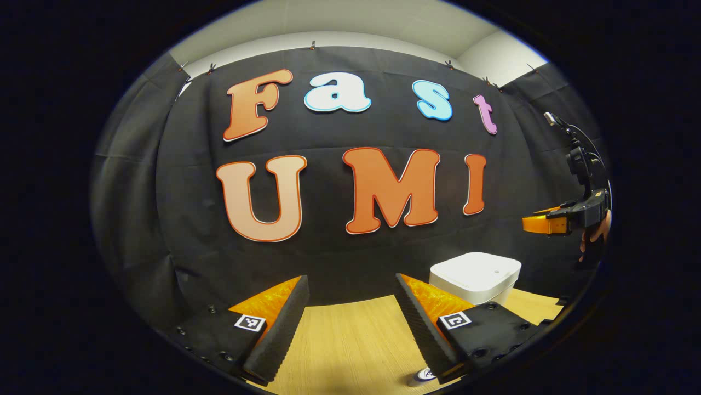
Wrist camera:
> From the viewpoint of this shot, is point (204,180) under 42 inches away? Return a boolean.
True
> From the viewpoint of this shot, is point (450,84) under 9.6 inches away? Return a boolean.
False
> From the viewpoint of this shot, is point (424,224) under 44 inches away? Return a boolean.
True
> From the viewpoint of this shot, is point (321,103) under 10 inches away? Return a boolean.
False
